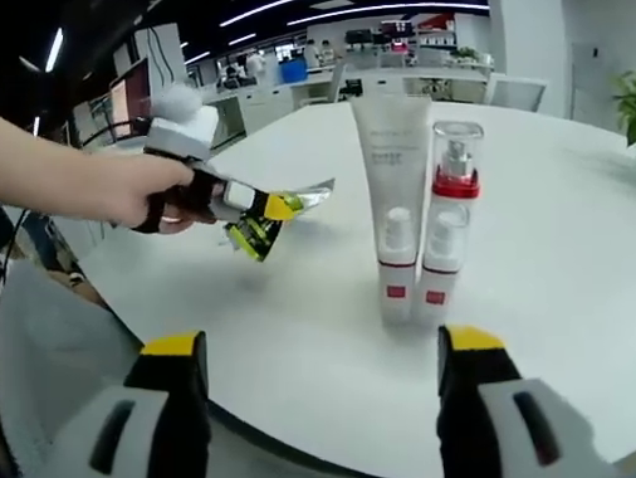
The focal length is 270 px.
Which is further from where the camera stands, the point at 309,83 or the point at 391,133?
the point at 309,83

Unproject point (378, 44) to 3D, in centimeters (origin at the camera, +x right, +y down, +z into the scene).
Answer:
(114.1, -360.0, 386.0)

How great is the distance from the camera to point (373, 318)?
0.807ft

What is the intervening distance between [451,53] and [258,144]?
15.981ft

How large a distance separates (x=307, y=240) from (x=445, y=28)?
18.870 feet

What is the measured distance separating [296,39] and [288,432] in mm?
6024

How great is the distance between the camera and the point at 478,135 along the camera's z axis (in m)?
0.148

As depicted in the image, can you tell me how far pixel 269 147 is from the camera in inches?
28.57

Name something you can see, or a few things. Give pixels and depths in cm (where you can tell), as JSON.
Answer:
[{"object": "red band", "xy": [399, 266]}, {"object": "tall white tube", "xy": [392, 210], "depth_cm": 17.6}, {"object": "red collar", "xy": [455, 185], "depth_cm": 17.0}]

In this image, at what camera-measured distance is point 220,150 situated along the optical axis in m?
3.429

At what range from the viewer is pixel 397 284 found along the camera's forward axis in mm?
196

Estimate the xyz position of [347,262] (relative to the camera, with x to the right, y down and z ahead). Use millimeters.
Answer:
(35, 28, 315)

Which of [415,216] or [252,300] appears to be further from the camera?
[252,300]

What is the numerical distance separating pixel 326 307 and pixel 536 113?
1.131 metres

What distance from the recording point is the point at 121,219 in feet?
0.619

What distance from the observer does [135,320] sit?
0.284 meters

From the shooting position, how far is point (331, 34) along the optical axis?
426.0cm

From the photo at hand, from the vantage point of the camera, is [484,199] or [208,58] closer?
[484,199]
